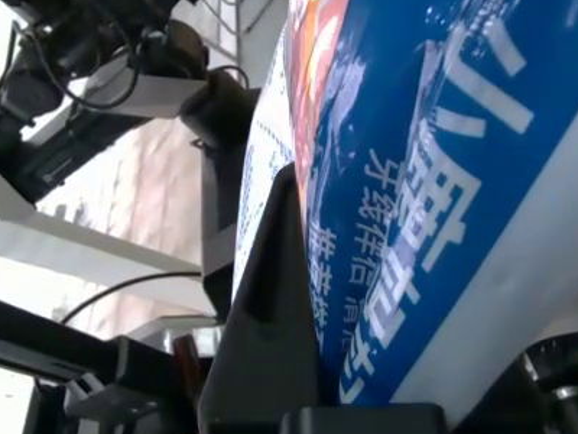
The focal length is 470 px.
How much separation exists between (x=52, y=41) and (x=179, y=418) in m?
0.406

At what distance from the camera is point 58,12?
1.614 feet

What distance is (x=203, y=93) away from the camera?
56.4cm

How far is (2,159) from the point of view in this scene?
0.590 meters

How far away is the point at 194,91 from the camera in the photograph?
55.8 centimetres

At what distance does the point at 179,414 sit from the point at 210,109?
0.349m

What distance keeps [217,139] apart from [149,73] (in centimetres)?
11.7

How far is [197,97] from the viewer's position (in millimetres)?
562

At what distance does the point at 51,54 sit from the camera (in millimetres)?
506

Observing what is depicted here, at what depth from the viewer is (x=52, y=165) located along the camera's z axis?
598mm

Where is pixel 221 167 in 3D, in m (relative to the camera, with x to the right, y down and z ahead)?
(-0.085, -0.063, 0.599)

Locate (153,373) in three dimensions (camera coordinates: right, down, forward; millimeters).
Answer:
(-105, 123, 373)

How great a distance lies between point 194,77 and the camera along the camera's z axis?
0.554 m

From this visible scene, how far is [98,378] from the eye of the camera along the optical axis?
13.69 inches

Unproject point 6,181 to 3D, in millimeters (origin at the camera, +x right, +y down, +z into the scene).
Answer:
(-359, -45, 600)
